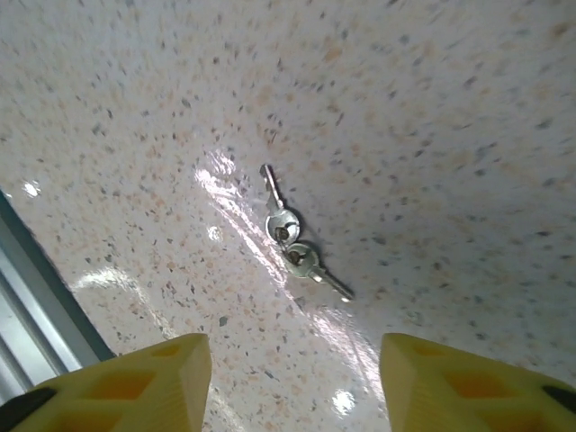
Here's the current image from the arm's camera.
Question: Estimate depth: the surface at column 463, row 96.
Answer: 10.7 centimetres.

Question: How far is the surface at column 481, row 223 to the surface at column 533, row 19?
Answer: 6.0 centimetres.

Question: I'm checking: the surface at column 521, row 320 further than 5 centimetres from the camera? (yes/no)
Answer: Yes.

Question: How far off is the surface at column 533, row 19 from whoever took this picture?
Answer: 9.9 centimetres.

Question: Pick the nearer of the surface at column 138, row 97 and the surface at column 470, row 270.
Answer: The surface at column 470, row 270.

